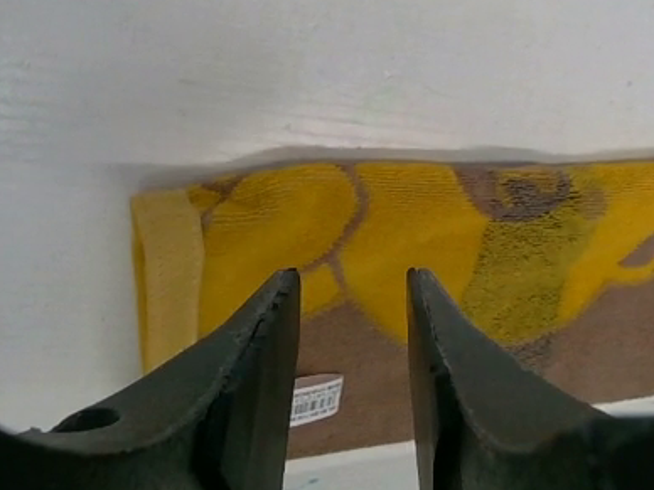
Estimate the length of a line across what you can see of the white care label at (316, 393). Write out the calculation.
Actual span ≈ 1.7 cm
Edges: (316, 374), (316, 420)
Span in the image = 420 − 374 = 46 px
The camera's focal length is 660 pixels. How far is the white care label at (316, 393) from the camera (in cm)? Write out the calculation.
Distance = focal length × actual span / span in the image = 660 × 1.7 / 46 = 24.4 cm
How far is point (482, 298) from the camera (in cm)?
25.2
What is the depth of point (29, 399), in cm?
21.0
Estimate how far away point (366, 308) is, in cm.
23.8
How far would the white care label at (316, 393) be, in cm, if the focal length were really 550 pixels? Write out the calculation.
Distance = focal length × actual span / span in the image = 550 × 1.7 / 46 = 20.3 cm
